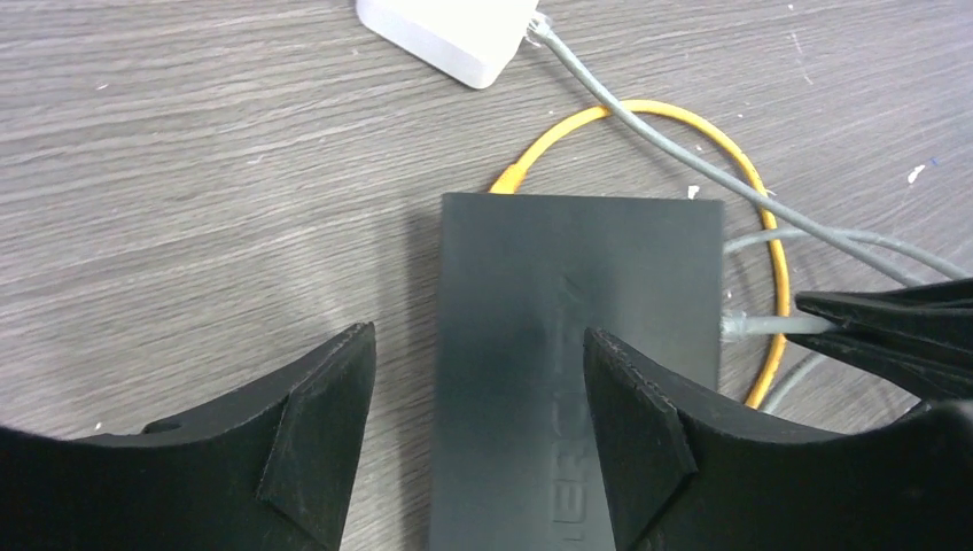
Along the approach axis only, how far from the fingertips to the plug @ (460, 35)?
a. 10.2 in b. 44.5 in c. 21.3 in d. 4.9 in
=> d
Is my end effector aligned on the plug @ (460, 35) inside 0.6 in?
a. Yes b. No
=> b
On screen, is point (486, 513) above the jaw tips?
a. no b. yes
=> a
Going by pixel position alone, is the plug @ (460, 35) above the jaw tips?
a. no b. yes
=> b
